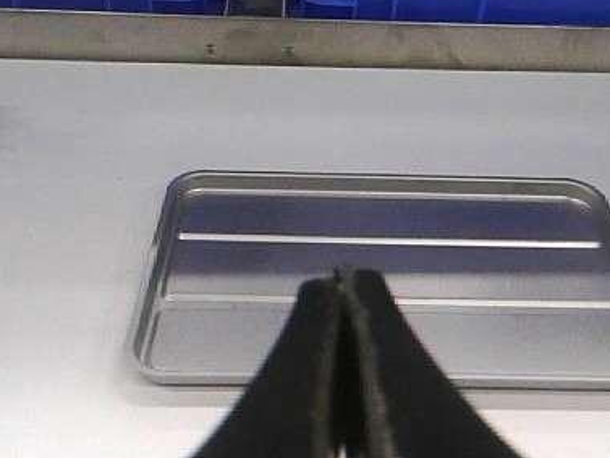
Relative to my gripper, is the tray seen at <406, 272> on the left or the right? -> right
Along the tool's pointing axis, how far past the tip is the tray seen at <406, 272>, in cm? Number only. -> 24.1
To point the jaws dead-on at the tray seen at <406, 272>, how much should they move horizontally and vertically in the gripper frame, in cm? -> 3.4 to the right / 13.7 down
